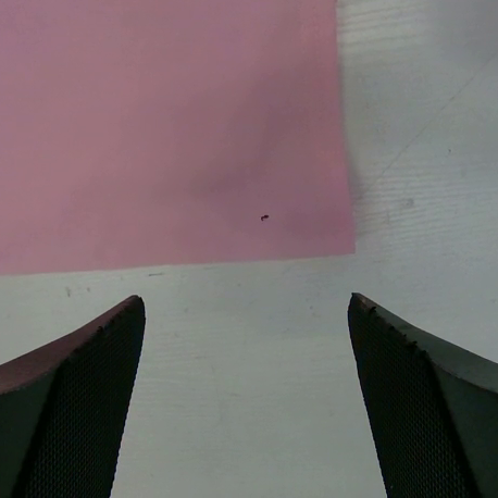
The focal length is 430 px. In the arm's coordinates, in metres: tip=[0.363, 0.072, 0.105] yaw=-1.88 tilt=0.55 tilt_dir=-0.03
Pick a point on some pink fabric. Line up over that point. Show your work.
Pink fabric: at (91, 122)
Where the gripper would land: (276, 219)
Offset right in the picture ≈ -0.101 m
Offset up in the picture ≈ 0.051 m
Picture right, in the arm's axes = (cos(yaw), sin(yaw)) = (cos(-1.88), sin(-1.88)) = (-0.304, -0.953)
Picture up, in the arm's axes = (-sin(yaw), cos(yaw)) = (0.953, -0.304)
Move = offset right * picture right + offset up * picture up = -0.101 * (-0.304, -0.953) + 0.051 * (0.953, -0.304) = (0.079, 0.081) m
Goal = tip + move = (0.363, 0.072) + (0.079, 0.081) = (0.442, 0.153) m
Length of the move = sqrt(0.079^2 + 0.081^2) = 0.113 m
Lined up before the move (within 0.02 m)? 0.113 >= 0.02, so no
